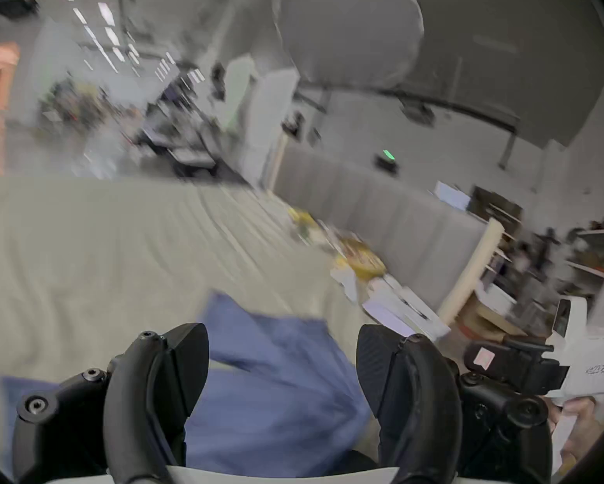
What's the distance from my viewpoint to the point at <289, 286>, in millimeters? The point at <289, 286> is at a depth of 567 millimeters.
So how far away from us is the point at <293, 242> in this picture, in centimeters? The distance between the lens and the point at <293, 242> is 80.6 centimeters.
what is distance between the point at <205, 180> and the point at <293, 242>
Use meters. The point at <205, 180> and the point at <293, 242> are 2.402 meters apart.
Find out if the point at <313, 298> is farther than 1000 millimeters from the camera nope
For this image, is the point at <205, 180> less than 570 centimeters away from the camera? yep
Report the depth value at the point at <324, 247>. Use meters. The point at <324, 247> sits 0.874 meters from the camera.
